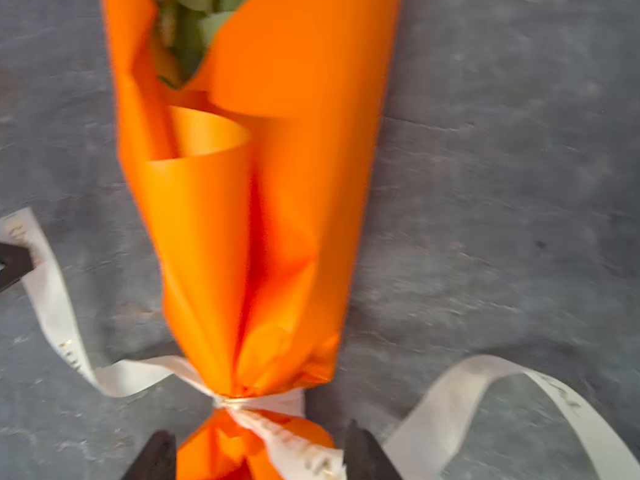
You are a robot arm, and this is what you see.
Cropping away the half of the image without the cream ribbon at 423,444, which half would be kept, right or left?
right

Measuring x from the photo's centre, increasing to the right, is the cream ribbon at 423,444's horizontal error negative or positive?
positive

